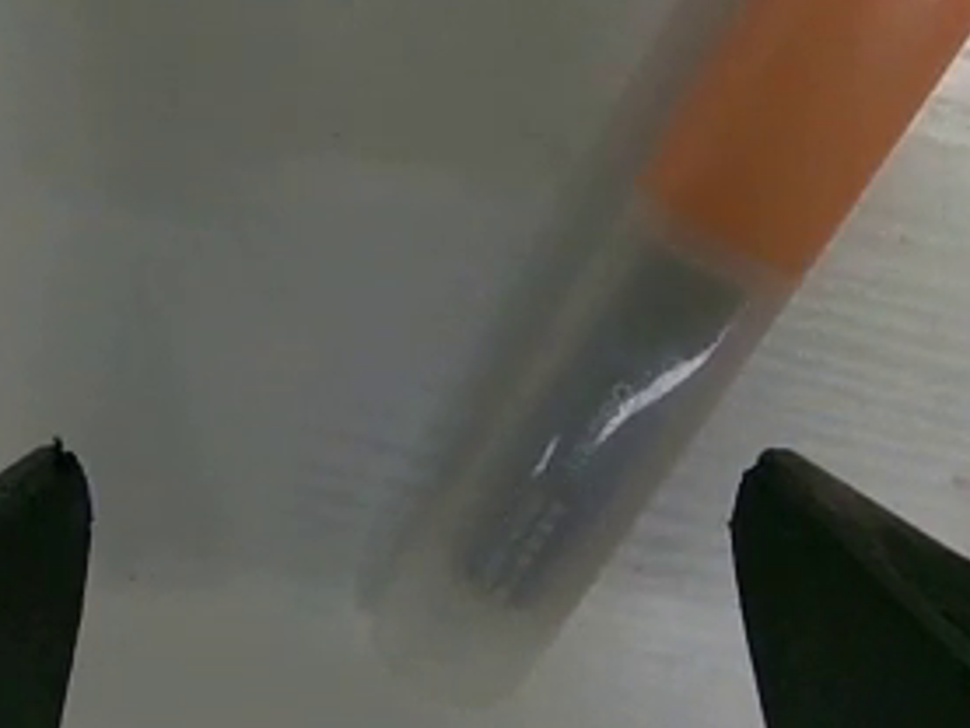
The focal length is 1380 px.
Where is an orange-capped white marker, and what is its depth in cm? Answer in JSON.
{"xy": [866, 12], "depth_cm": 15.1}
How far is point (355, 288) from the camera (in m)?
0.184
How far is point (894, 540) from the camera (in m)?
0.112
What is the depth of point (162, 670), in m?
0.206
